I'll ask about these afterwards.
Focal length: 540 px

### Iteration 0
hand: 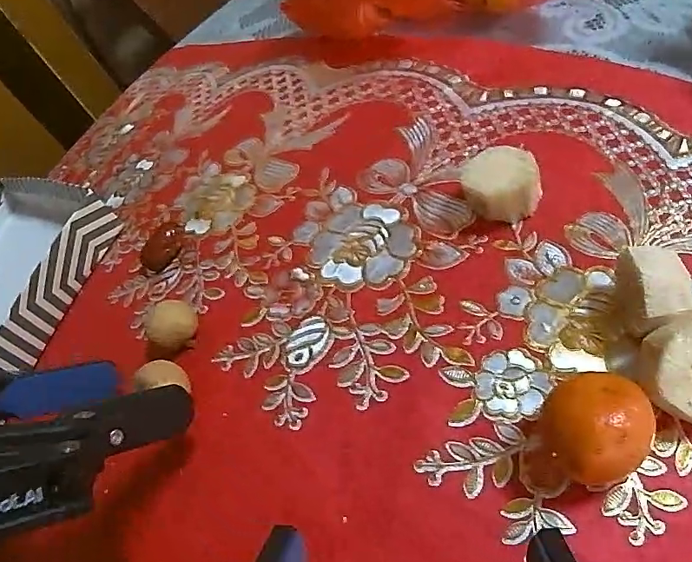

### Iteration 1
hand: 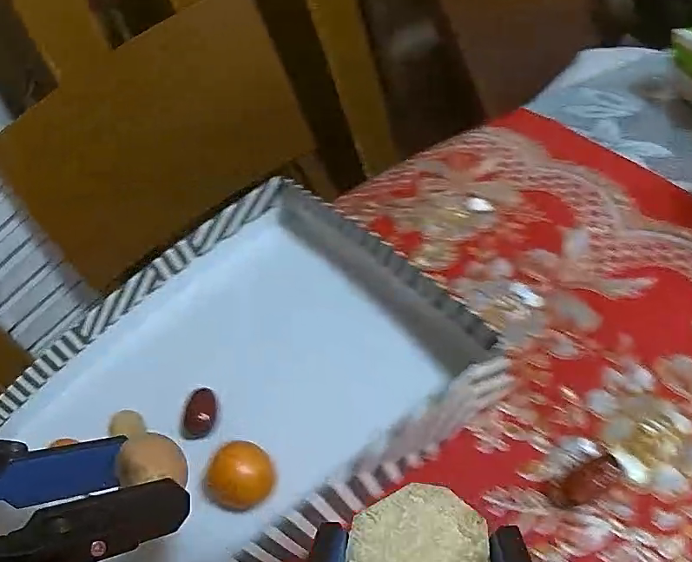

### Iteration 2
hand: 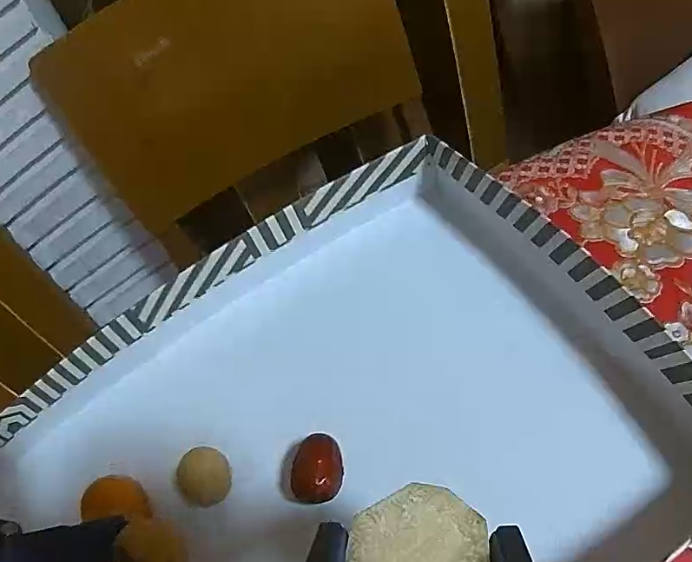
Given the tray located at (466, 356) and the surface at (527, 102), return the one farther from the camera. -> The surface at (527, 102).
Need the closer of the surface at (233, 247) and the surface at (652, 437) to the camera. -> The surface at (652, 437).
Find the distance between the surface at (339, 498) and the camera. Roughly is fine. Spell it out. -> One hundred ninety-seven millimetres.
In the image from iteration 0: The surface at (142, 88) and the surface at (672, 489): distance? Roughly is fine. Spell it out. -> Five hundred twenty-two millimetres.
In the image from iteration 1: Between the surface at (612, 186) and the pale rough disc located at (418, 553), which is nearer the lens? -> The pale rough disc located at (418, 553).
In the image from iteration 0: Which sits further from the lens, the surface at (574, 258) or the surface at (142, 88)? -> The surface at (142, 88).
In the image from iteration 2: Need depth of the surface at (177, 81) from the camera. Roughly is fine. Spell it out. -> Five hundred forty millimetres.
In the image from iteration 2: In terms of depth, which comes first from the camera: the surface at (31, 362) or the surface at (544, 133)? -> The surface at (31, 362).
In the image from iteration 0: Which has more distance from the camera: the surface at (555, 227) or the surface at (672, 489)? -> The surface at (555, 227).
